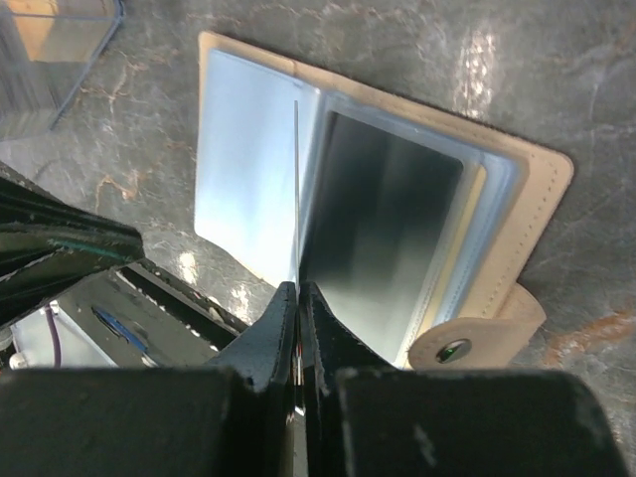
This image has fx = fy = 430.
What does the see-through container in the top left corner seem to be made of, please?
Clear plastic
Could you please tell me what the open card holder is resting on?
The open card holder is resting on a grey, marbled surface.
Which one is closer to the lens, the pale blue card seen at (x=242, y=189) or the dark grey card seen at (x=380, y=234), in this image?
The dark grey card
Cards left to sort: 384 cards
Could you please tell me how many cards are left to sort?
There are 384 cards left to sort.
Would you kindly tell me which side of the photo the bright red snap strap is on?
The snap strap is tan rather than bright red, and it's on the right side of the photo.
